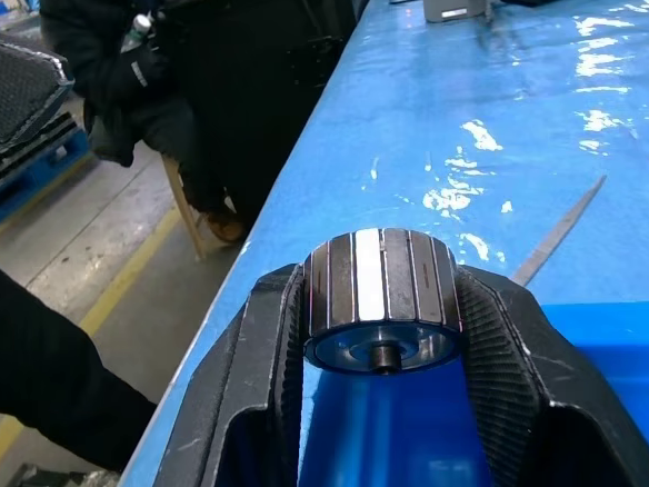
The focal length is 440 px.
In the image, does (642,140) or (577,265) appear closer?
(577,265)

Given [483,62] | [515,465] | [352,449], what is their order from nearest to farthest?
[515,465]
[352,449]
[483,62]

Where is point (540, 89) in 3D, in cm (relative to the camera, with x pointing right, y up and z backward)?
(16.4, 11.7, -32.8)

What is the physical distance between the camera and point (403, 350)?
91mm

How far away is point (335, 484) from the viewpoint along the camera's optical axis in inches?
3.67

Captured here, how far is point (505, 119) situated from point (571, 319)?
22.9 centimetres

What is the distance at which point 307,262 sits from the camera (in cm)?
10.2

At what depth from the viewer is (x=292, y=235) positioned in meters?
0.249

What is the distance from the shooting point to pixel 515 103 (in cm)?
31.7

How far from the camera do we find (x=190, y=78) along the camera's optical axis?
0.856m

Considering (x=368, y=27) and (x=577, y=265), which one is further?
(x=368, y=27)

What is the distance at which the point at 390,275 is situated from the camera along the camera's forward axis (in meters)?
0.088

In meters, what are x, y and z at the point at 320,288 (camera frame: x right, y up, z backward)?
(-0.001, -0.010, -0.093)

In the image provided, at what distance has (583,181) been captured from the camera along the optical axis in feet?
0.746

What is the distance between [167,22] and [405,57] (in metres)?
0.569

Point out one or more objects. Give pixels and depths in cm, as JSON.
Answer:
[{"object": "metal rollers", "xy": [381, 300], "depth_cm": 8.4}]

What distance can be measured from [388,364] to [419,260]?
2.2 cm

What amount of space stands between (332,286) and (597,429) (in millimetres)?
51
